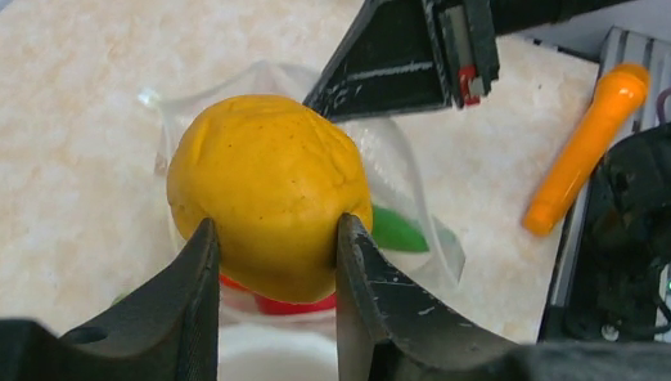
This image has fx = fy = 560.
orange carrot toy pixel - column 584, row 144
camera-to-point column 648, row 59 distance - 68.4 cm
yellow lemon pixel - column 268, row 193
